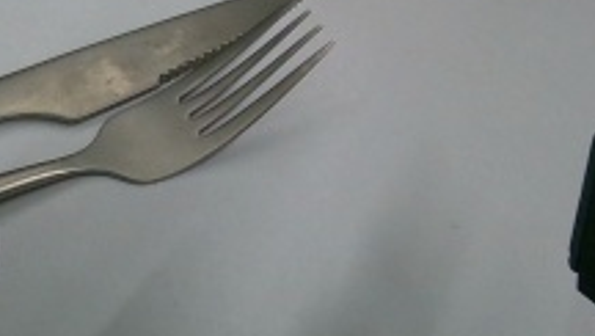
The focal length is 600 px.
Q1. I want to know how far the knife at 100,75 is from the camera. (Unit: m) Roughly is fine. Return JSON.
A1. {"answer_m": 0.16}

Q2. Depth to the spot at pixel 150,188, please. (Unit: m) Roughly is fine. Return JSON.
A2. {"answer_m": 0.15}

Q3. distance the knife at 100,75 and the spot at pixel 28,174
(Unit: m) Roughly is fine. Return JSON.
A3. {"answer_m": 0.04}

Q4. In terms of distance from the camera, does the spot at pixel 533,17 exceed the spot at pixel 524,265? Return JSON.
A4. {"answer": true}

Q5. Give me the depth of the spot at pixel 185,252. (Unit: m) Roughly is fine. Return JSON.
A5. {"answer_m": 0.14}

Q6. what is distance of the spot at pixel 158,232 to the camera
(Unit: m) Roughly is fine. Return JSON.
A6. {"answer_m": 0.14}

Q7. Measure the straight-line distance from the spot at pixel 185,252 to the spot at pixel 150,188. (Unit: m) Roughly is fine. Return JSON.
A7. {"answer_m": 0.02}

